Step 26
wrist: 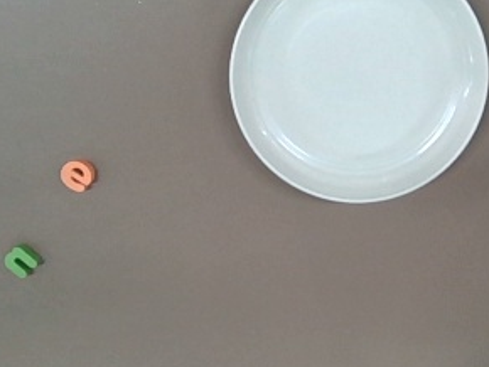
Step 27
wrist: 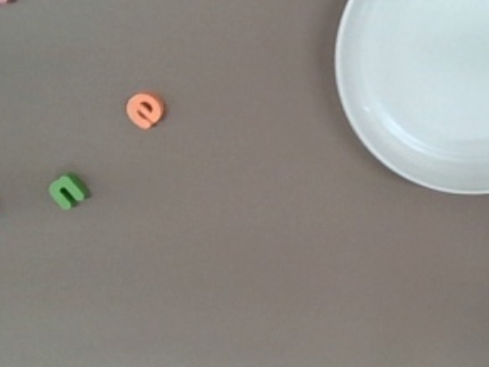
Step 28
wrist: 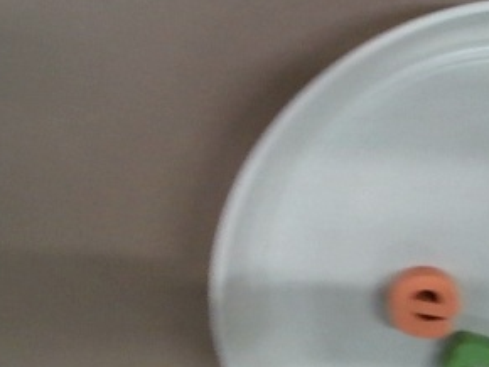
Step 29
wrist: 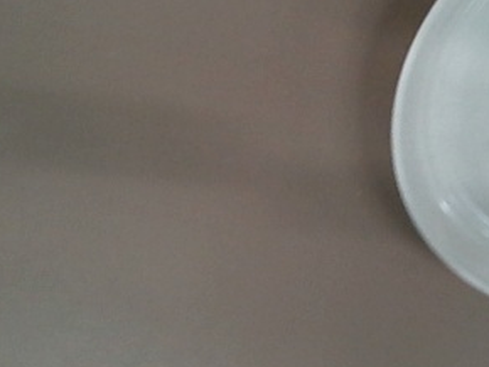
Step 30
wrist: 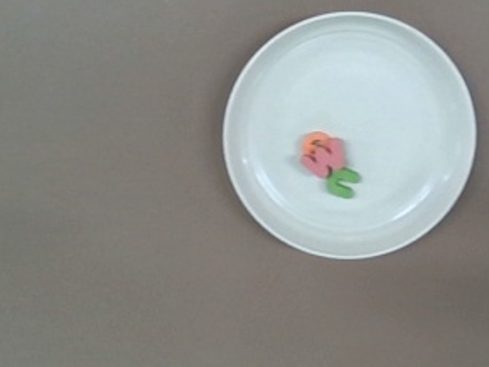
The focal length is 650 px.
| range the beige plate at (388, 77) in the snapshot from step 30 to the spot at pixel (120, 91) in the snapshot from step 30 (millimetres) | 215 |
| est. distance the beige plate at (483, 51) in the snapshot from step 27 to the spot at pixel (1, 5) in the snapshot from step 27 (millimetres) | 347 |
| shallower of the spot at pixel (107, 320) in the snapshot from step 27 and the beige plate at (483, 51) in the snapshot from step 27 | beige plate at (483, 51) in the snapshot from step 27 |
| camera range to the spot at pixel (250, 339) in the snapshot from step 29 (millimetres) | 366 |
